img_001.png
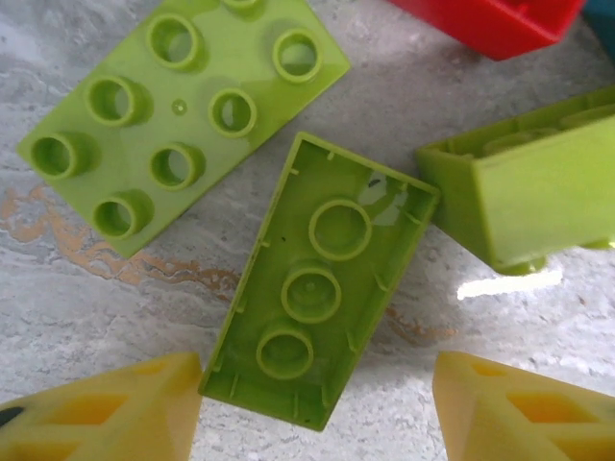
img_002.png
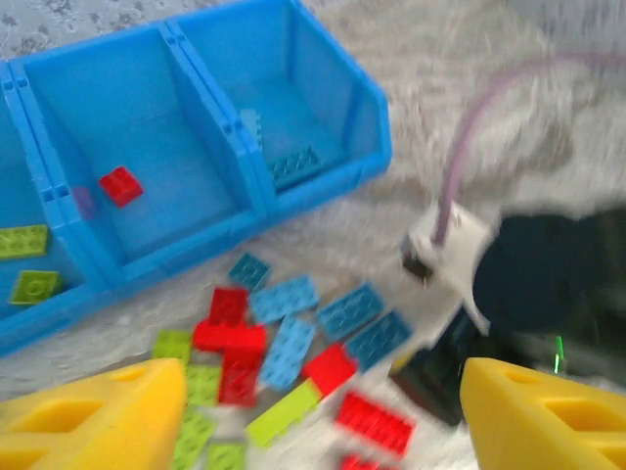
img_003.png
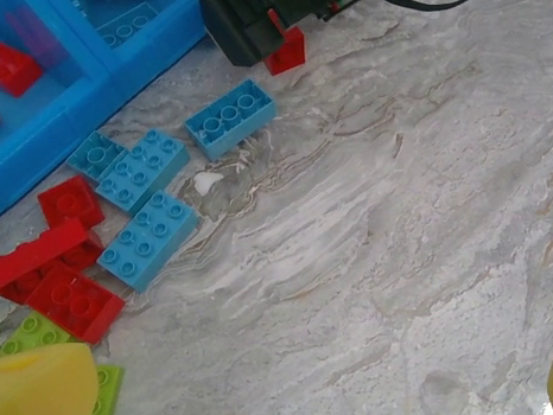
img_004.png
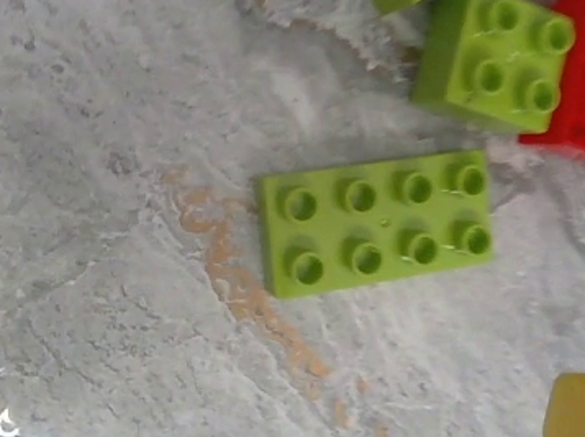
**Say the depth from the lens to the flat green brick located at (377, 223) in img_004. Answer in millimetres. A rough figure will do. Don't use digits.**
one hundred seventy millimetres

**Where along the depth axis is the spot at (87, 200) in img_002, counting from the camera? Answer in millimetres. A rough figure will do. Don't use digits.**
three hundred forty-seven millimetres

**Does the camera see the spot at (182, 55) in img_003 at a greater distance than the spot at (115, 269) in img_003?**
yes

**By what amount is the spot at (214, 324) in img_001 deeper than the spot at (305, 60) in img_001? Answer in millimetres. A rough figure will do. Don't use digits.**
twenty-five millimetres

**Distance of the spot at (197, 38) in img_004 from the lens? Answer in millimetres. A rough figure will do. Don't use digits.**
one hundred sixty millimetres

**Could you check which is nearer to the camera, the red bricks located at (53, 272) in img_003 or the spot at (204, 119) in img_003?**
the red bricks located at (53, 272) in img_003

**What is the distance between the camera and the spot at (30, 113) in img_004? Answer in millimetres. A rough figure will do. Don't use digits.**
one hundred forty-nine millimetres

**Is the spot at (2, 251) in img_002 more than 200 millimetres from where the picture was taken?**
yes

